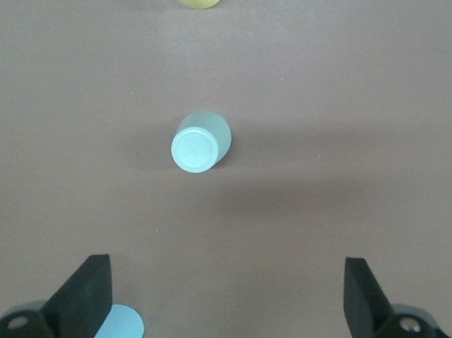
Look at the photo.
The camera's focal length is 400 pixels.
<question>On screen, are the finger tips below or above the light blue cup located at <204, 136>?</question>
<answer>In the photo, the finger tips are below the light blue cup located at <204, 136>.</answer>
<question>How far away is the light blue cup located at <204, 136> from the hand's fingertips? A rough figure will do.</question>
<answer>0.31 m, roughly.</answer>
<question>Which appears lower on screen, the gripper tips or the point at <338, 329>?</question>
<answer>The point at <338, 329> is lower in the shot.</answer>
